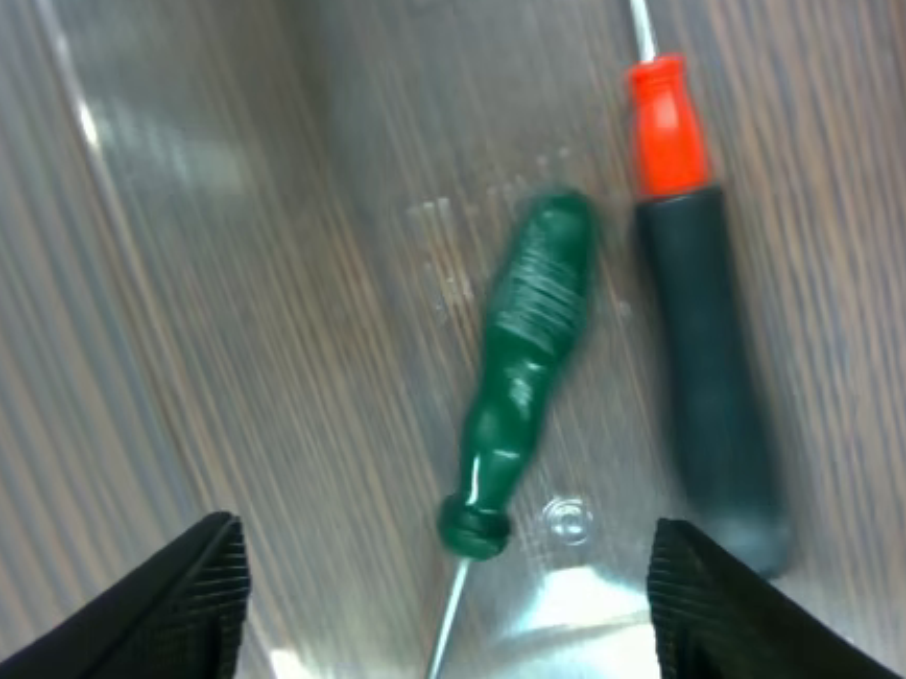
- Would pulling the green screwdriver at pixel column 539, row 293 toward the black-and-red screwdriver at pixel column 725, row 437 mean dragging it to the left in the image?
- No.
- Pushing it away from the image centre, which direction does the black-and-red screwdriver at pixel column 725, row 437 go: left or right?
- Right.
